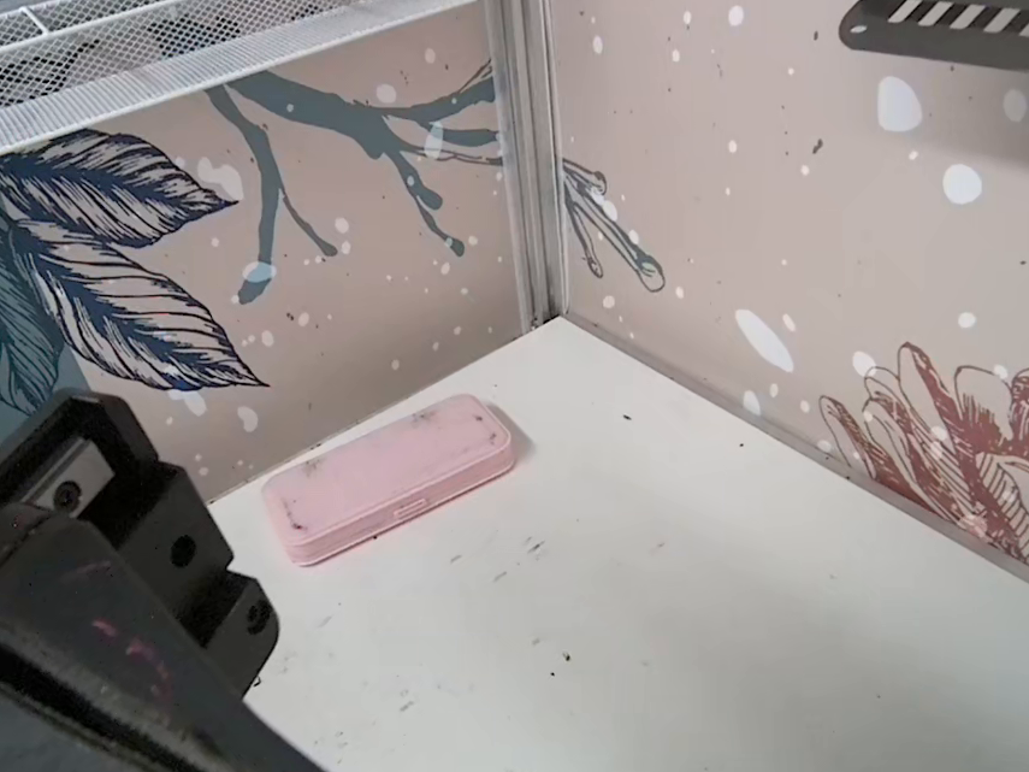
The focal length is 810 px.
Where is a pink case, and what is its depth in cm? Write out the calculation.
Location: (380, 479)
Opposite edges: (274, 527), (504, 426)
Apparent size = sqrt((504 - 274)**2 + (527 - 426)**2) = 251 px
Real size ~ 20.3 cm
Distance from the camera = focal length * real size / apparent size = 810 * 20.3 / 251 = 65.5 cm
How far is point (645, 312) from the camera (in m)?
0.791
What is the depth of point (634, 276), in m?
0.782
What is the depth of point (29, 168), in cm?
59.6
